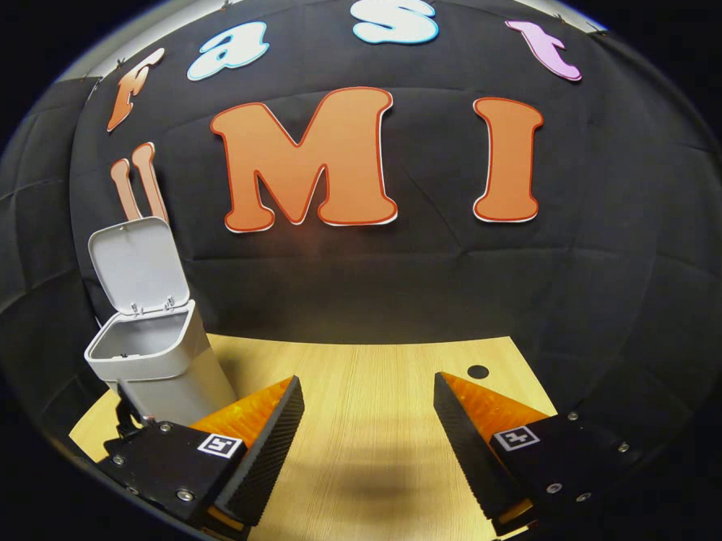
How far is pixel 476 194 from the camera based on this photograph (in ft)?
1.650

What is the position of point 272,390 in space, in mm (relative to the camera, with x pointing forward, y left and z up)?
(124, 48, -74)

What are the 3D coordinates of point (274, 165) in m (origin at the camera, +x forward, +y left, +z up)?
(0.502, 0.186, 0.256)

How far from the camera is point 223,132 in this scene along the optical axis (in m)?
0.463

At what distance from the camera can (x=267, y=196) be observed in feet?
1.764

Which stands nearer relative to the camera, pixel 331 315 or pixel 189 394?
pixel 189 394

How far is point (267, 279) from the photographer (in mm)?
639

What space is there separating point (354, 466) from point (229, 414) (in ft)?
1.310

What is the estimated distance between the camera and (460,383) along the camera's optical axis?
0.123 meters

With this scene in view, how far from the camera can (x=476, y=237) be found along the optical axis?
549mm

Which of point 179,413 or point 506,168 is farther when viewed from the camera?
point 506,168

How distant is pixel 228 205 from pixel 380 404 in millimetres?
618

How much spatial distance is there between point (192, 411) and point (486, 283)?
70.8 cm

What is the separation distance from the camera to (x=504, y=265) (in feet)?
1.886

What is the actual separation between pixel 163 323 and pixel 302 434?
1.278 feet

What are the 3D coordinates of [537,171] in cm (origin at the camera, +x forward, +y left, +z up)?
(45.7, -39.8, 25.2)

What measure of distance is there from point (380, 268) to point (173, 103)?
756mm

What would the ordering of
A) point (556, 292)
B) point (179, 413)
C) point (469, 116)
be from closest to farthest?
point (179, 413)
point (469, 116)
point (556, 292)

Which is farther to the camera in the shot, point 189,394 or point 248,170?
point 248,170

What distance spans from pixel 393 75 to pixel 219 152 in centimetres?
42.9

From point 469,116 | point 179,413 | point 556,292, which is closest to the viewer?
point 179,413

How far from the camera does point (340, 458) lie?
1.168ft

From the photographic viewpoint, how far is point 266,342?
2.454 feet
